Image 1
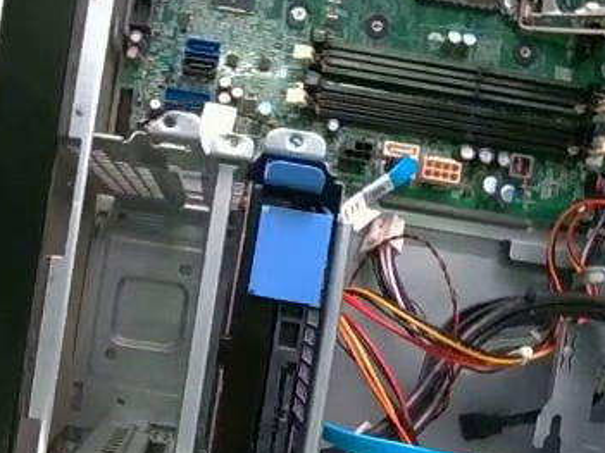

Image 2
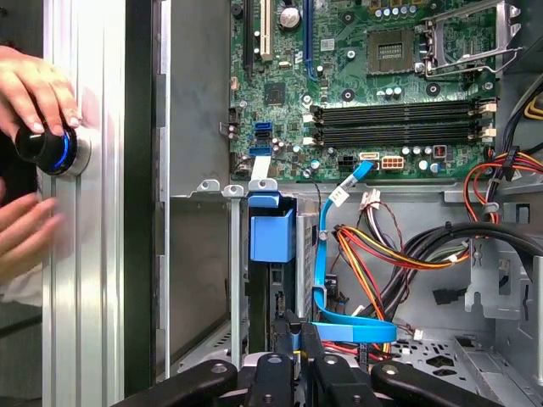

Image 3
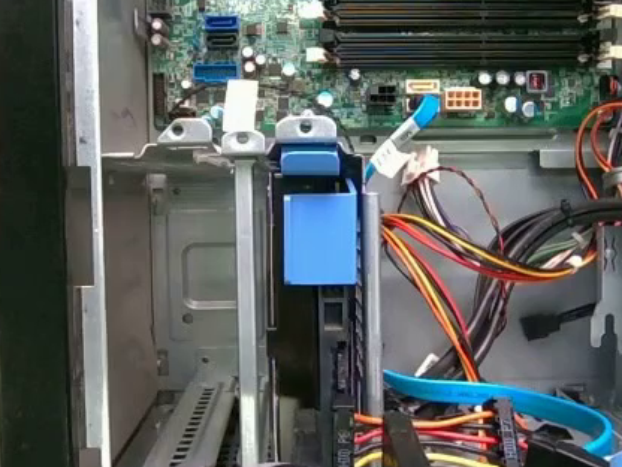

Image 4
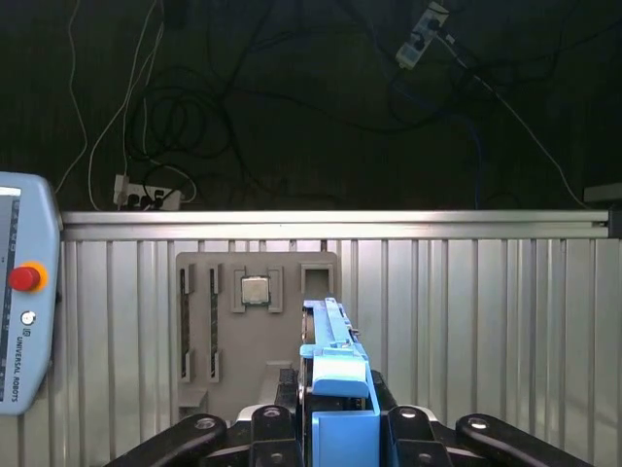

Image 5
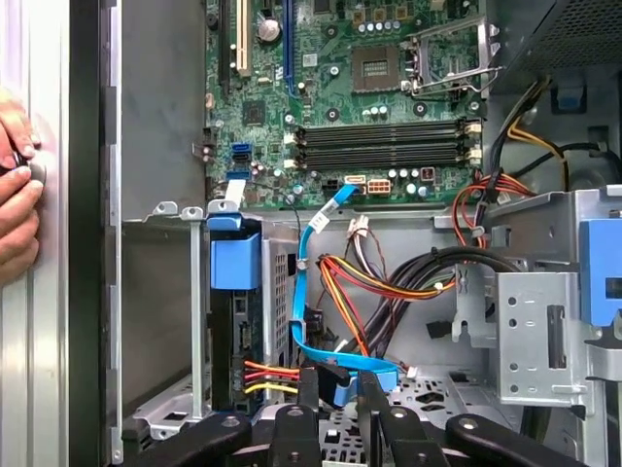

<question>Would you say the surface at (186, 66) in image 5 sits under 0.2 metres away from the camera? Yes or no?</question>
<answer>no</answer>
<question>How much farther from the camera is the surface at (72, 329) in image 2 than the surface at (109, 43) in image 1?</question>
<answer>0.237 metres</answer>
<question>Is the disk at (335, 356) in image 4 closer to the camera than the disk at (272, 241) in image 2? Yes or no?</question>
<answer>yes</answer>
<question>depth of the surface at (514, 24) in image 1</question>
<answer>0.363 metres</answer>
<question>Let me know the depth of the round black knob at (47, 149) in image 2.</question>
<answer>0.381 metres</answer>
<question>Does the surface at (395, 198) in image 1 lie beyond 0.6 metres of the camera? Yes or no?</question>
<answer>no</answer>
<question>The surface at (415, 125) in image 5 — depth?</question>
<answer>0.323 metres</answer>
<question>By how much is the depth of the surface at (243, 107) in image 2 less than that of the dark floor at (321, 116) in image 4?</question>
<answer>0.987 metres</answer>
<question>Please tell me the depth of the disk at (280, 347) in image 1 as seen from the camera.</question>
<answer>0.200 metres</answer>
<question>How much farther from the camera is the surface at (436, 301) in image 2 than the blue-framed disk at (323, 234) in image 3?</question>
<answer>0.142 metres</answer>
